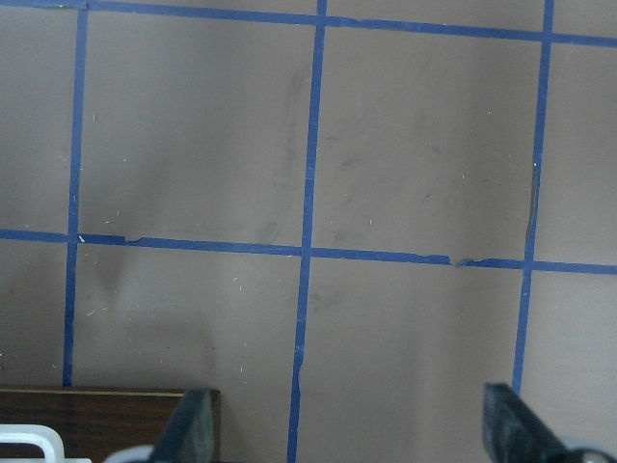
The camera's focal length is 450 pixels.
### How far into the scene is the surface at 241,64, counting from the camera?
458 millimeters

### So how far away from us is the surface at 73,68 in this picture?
455 millimeters

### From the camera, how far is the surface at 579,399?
486 millimeters

